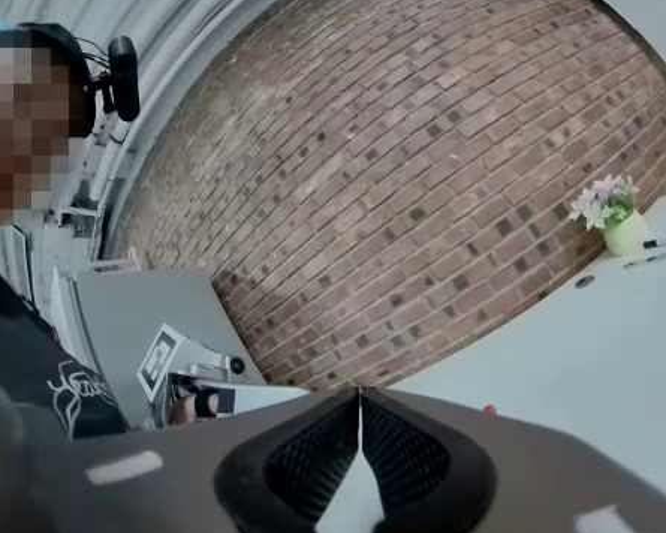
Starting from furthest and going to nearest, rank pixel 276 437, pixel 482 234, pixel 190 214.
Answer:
pixel 190 214 > pixel 482 234 > pixel 276 437

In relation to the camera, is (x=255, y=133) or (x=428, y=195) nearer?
(x=428, y=195)

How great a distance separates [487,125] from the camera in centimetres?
52.3

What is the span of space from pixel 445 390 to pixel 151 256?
1615 millimetres

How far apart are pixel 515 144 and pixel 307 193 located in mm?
677

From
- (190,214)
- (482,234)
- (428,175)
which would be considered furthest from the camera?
(190,214)

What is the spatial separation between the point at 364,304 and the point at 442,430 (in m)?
0.654

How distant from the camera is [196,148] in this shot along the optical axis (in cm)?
100.0

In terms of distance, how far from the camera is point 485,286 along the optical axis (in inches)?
21.94

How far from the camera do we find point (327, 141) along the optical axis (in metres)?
0.725

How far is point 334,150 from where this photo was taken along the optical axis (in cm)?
71.6

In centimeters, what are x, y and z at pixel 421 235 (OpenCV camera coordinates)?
(25.5, -9.1, 62.5)

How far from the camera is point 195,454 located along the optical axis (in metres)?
0.048

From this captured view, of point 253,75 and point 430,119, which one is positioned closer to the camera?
point 430,119

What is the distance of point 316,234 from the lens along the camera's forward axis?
0.759m

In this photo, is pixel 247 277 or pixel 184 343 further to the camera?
pixel 247 277

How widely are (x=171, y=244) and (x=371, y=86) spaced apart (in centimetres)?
120.5

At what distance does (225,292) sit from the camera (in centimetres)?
95.5

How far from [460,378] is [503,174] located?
0.570 m

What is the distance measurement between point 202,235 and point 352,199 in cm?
73.1

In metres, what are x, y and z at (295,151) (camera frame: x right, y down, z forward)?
(-0.140, -0.413, 0.776)

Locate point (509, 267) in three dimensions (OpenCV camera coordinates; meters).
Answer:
(0.494, -0.002, 0.527)

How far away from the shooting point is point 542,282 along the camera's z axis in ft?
1.599
